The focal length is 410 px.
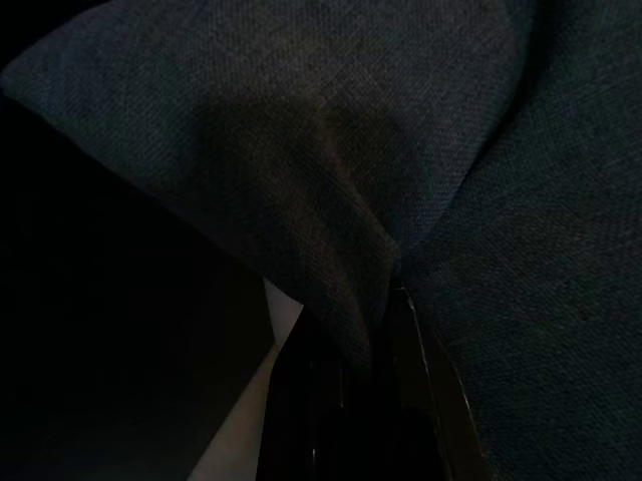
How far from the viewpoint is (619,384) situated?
0.256 feet

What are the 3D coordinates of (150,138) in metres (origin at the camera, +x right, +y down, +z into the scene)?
(-0.029, -0.017, 0.069)

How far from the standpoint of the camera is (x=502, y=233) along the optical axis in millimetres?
90

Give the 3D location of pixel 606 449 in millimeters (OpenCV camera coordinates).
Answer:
(53, 40, 77)

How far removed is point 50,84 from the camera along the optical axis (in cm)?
7.0

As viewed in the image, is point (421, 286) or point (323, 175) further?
point (421, 286)

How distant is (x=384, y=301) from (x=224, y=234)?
33mm

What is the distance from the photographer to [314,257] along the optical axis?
7.0 cm

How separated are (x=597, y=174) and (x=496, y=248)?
0.98 inches

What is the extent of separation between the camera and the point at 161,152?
6.9 centimetres

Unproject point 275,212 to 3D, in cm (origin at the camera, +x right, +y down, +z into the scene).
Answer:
(-0.8, -0.4, 6.8)

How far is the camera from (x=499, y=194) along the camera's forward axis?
0.297 feet

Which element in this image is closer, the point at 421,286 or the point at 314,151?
the point at 314,151

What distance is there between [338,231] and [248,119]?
24 millimetres

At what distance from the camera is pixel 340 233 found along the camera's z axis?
7.2 centimetres

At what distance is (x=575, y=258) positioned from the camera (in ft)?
0.28

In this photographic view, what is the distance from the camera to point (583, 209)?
0.09m

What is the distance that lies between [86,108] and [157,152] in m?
0.01
